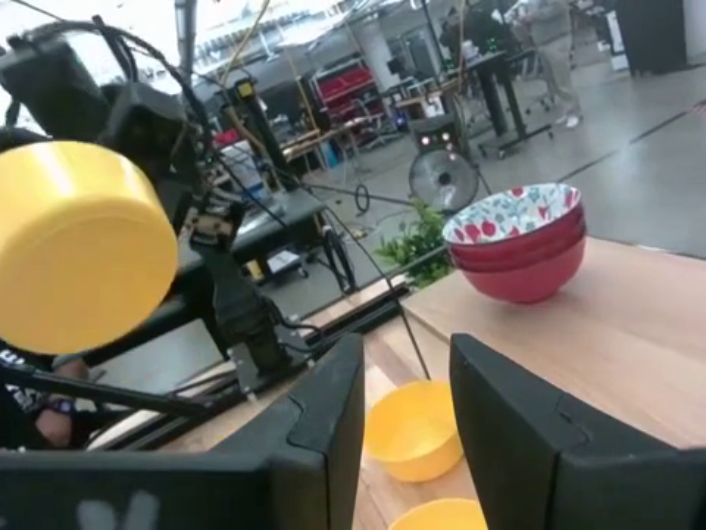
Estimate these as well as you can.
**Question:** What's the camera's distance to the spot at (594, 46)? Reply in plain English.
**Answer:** The spot at (594, 46) sits 529.0cm from the camera.

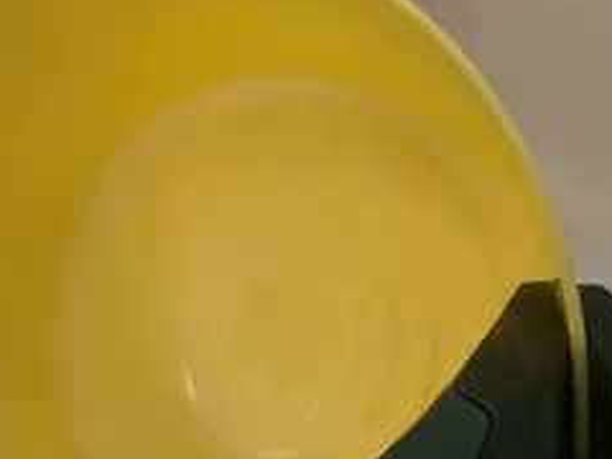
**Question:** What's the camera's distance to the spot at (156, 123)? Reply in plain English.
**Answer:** The spot at (156, 123) sits 15.3cm from the camera.

